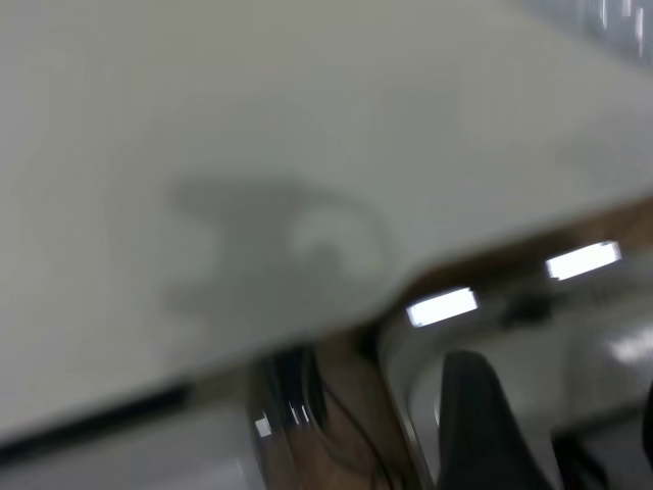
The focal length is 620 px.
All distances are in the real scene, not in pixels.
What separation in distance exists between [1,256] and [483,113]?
1.196 feet

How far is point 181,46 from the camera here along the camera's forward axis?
0.447 m

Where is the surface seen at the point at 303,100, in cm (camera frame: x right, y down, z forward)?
(-2.2, -11.2, 45.9)

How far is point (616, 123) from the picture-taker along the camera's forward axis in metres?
0.485

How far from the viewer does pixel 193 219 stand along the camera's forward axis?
45.8cm

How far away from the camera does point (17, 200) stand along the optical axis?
44.4cm

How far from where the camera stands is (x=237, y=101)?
45.4 centimetres

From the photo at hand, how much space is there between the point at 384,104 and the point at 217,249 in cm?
16.4

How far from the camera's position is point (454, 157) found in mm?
474

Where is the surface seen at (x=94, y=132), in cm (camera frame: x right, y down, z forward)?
(-16.9, -8.5, 44.6)

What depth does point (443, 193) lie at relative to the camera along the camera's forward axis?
0.475 meters

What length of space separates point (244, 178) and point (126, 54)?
4.64 inches

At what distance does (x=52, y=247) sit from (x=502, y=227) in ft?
1.089

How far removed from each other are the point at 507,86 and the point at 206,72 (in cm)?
22.3

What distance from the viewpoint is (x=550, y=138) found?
48.1 centimetres

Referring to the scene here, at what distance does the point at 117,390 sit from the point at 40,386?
54 millimetres

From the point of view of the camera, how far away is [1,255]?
446mm

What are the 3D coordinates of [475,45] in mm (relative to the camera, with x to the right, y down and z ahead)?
(106, -154, 469)
